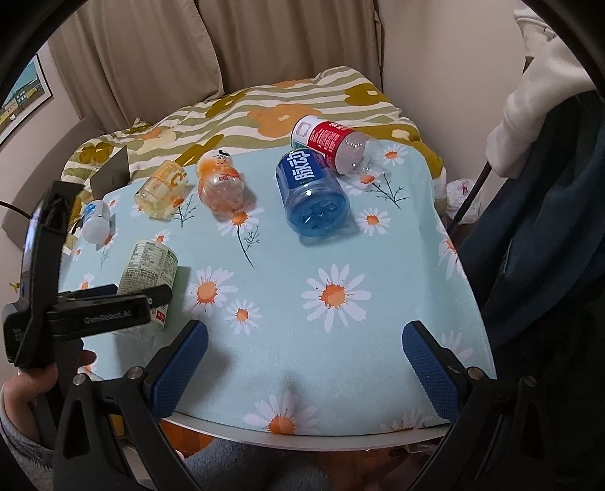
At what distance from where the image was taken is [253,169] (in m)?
0.341

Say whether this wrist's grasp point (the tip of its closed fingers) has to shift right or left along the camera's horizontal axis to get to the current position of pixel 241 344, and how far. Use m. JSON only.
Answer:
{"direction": "left", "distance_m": 0.059}

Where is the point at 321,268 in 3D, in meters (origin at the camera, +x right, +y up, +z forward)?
(0.019, -0.011, 0.233)

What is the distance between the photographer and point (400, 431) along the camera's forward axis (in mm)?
137

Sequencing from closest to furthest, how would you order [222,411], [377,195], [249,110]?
[222,411] → [377,195] → [249,110]

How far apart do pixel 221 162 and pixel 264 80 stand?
137.0 cm

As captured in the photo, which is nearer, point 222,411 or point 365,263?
point 222,411

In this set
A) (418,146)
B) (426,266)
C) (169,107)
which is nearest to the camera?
(426,266)

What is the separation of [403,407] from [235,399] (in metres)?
0.144

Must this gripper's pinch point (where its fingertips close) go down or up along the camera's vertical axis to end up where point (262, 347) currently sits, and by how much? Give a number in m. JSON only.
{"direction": "down", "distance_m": 0.045}

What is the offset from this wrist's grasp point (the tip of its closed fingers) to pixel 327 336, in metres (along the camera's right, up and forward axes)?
(0.020, -0.033, 0.066)

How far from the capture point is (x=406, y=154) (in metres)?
0.296

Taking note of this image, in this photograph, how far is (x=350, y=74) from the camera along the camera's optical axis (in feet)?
3.059

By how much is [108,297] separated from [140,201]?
0.765 ft

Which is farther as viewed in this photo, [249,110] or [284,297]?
[249,110]

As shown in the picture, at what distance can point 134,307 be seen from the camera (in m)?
0.129

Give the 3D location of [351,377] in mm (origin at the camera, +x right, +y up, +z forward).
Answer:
(40, -100, 172)

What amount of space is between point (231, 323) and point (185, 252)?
12.2 centimetres

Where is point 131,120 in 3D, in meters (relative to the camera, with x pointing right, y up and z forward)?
(-1.360, 1.082, 1.215)

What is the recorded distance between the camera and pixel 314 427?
15.2 centimetres

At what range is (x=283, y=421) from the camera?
157mm

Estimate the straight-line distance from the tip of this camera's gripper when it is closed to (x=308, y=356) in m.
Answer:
0.077

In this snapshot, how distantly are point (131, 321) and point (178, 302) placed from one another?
10.8cm

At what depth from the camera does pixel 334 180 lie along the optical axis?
222mm

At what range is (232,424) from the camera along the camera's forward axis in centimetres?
15.9

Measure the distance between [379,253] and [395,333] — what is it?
0.278 ft
